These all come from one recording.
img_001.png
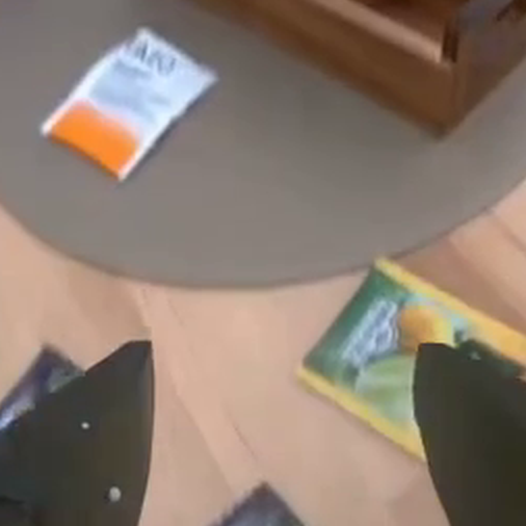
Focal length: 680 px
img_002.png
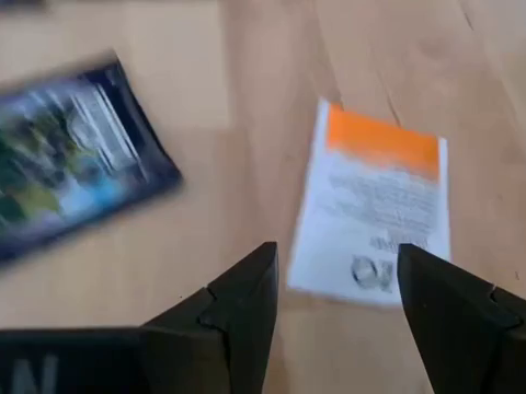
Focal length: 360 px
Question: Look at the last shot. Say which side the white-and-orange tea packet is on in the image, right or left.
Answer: right

